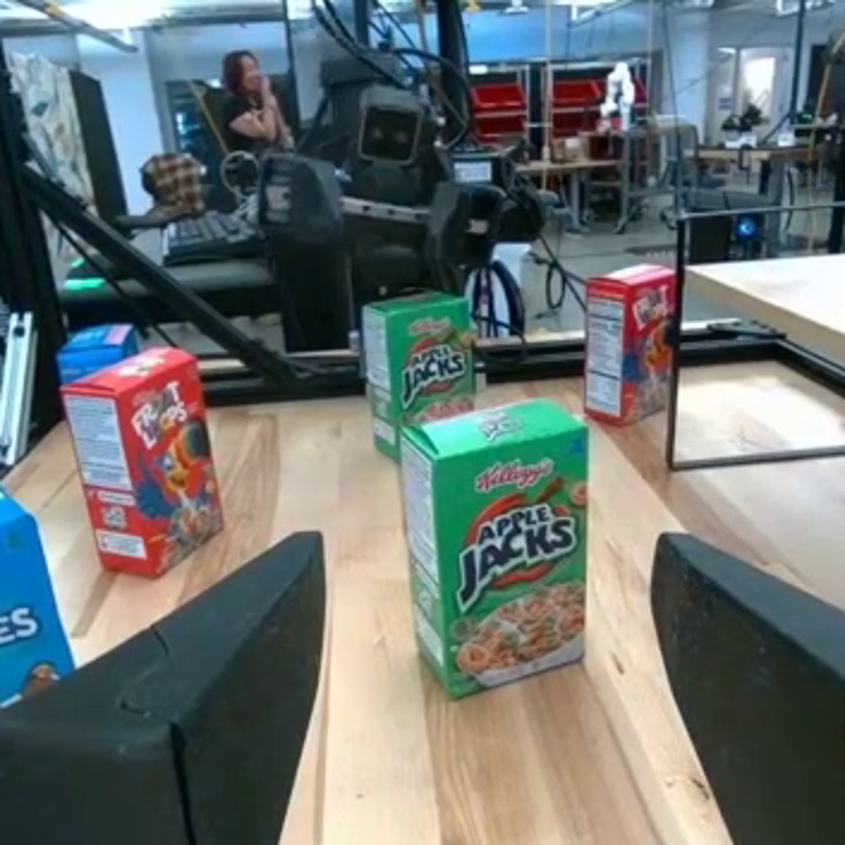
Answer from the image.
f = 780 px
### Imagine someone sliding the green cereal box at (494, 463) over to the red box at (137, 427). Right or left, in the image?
left

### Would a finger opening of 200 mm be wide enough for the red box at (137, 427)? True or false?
true

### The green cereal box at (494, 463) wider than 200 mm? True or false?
false

